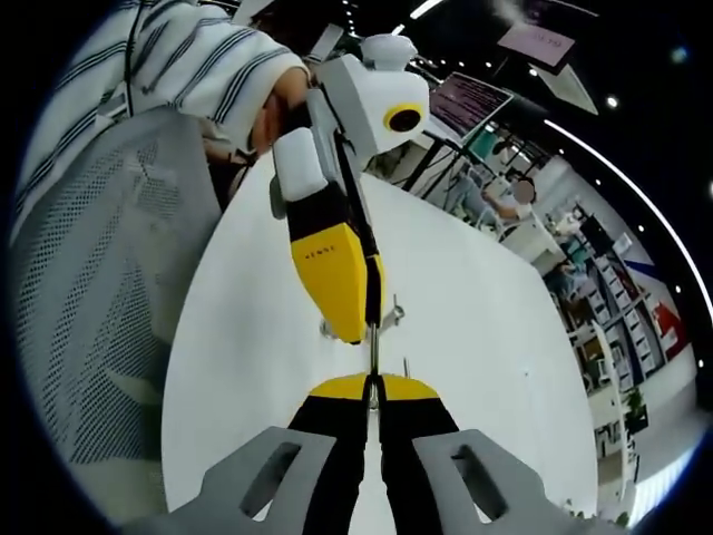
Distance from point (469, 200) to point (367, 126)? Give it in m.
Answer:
2.08 m
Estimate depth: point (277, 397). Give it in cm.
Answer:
18 cm
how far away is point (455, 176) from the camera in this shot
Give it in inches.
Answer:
81 in
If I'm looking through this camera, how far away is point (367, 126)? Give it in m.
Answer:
0.13 m
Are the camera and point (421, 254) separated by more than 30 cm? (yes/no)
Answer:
yes
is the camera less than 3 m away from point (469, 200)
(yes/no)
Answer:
yes
